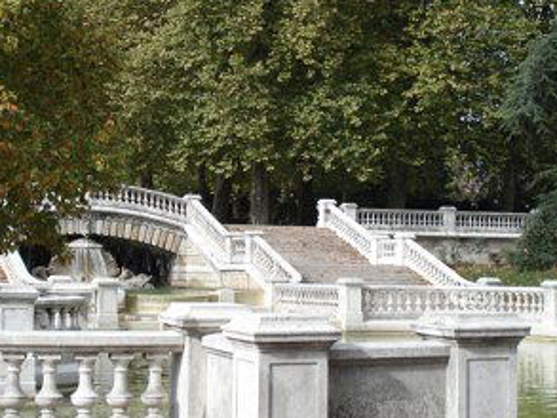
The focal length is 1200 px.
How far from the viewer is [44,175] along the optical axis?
18180 millimetres

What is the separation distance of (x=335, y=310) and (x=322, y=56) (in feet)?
40.0

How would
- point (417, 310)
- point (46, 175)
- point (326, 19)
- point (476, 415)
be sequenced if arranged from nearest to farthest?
point (476, 415) → point (46, 175) → point (417, 310) → point (326, 19)

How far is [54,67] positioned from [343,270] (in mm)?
18368

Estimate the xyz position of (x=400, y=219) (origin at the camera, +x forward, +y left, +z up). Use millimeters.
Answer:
(42415, -4296, -363)

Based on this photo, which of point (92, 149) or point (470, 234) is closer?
point (92, 149)

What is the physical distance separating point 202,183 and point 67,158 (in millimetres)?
31522

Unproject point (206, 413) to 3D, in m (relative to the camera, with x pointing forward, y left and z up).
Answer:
(9.22, 0.55, -1.55)

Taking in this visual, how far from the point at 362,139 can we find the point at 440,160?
5441 mm

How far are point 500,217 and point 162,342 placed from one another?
35.1 m

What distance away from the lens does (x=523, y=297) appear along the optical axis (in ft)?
93.7

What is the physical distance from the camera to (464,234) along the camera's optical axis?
42.5 metres

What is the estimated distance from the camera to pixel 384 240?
3769cm

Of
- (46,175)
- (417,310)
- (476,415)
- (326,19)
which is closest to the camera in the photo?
(476,415)

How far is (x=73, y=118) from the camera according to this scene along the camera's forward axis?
19.0 m

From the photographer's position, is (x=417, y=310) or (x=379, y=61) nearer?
(x=417, y=310)

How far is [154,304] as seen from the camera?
29.8 metres

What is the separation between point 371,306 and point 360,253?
871cm

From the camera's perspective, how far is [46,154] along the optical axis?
1829 centimetres

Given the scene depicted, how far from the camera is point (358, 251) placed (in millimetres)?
38462

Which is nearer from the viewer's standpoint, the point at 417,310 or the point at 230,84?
the point at 417,310

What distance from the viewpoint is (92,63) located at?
63.7 ft

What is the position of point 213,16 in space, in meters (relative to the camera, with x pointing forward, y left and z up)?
(39.78, 2.16, 6.45)
